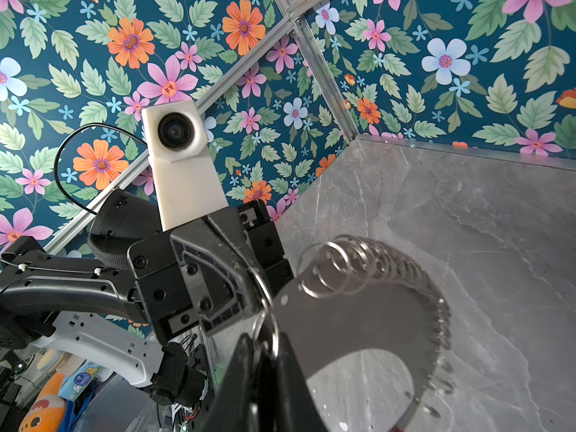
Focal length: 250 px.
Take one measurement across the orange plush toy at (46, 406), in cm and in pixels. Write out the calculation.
Actual span ~ 10.2 cm
Endpoints: (35, 400), (63, 417)
Apparent span = sqrt((63 - 35)**2 + (417 - 400)**2) = 33 px
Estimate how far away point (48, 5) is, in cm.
51.9
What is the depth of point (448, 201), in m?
0.483
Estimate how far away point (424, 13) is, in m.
0.446
